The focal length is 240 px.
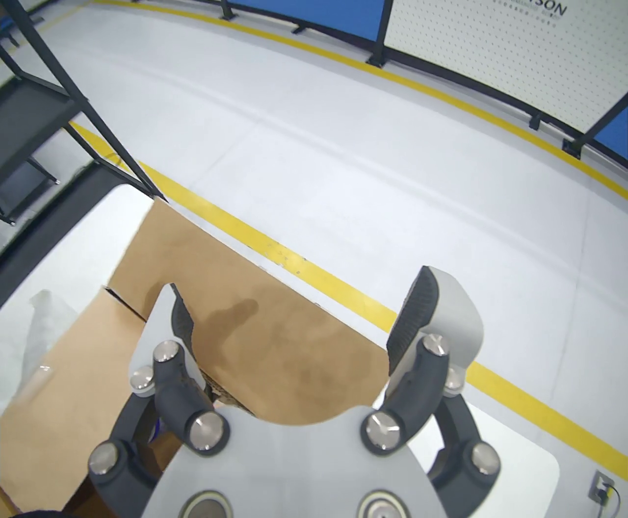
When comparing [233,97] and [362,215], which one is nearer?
[362,215]

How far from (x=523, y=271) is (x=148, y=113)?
2.341 metres

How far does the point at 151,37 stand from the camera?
71.33 inches

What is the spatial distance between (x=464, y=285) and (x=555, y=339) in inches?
18.36

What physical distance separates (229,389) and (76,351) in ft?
0.556

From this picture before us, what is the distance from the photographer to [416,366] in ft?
0.217

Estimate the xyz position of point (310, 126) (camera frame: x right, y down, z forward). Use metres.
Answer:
(0.016, -0.826, 1.391)

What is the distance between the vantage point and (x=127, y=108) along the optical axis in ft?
4.790

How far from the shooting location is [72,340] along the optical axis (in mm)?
233

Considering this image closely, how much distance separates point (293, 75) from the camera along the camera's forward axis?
1.579m

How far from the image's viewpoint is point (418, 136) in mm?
1383

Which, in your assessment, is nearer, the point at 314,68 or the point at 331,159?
the point at 331,159

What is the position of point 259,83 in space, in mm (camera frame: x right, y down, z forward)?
(-332, -1245, 1547)

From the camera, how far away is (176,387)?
0.065 metres

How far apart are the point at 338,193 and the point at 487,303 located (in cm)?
87.0

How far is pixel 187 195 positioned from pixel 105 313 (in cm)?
111.9

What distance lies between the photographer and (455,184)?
126.0cm

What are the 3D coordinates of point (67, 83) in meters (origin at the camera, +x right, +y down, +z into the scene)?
(-0.515, -0.391, 0.443)

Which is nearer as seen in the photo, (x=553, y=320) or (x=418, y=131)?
(x=553, y=320)

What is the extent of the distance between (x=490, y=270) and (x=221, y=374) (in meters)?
1.296

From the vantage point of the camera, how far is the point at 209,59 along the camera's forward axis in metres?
1.663

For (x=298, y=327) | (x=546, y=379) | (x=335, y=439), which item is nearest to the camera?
(x=335, y=439)

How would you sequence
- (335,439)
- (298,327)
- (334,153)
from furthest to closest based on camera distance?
1. (334,153)
2. (298,327)
3. (335,439)
